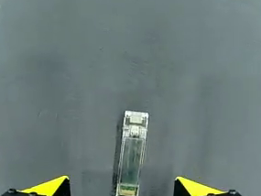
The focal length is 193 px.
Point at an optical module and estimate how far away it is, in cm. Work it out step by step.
Location: (132, 147)
Edges: (119, 154), (143, 157)
Apparent span = √((143 − 119)² + (157 − 154)²) = 24 px
Physical span ≈ 1.6 cm
Distance from the camera = focal length × physical span / apparent span = 193 × 1.6 / 24 = 12.9 cm
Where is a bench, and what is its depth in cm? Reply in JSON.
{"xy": [217, 50], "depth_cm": 12.7}
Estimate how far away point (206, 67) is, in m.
0.126
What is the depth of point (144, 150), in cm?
12.2
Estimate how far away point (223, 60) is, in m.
0.126
